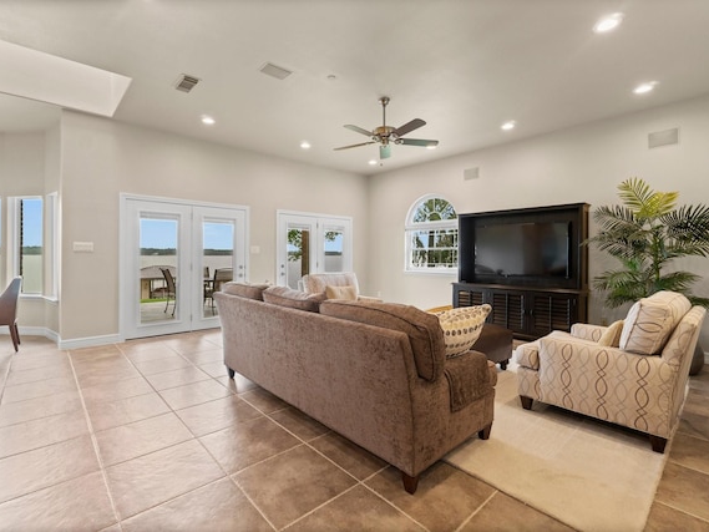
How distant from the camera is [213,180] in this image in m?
5.69

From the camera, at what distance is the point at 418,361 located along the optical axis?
1.74m

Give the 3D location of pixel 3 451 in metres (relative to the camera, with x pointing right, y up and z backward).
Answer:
(-2.16, -1.14, -2.11)

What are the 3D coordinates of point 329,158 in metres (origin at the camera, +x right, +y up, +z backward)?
(-0.48, 2.01, -6.63)

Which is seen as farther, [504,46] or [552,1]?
[504,46]

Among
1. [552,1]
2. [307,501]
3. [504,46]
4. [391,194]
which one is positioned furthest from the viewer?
[391,194]

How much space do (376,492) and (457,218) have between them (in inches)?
203

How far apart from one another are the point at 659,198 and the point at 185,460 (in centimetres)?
504

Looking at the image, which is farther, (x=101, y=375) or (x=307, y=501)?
(x=101, y=375)

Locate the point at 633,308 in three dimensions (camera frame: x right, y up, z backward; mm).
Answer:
(1811, -276, -2350)

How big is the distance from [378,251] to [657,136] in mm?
4814

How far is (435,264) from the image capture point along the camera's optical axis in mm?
6933

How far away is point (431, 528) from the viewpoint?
61.2 inches

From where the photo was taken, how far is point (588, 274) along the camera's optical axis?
4.92 metres

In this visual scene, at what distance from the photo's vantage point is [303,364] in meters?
2.35

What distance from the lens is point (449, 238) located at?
669cm

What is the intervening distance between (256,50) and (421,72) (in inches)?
63.6

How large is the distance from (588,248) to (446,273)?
230 centimetres

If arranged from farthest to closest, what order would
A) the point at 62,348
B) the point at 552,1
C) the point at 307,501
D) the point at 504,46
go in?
1. the point at 62,348
2. the point at 504,46
3. the point at 552,1
4. the point at 307,501

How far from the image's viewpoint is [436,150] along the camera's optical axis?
20.1 ft

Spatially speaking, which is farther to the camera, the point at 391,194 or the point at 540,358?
the point at 391,194

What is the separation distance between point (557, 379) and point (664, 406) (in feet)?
1.89

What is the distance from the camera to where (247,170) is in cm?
607
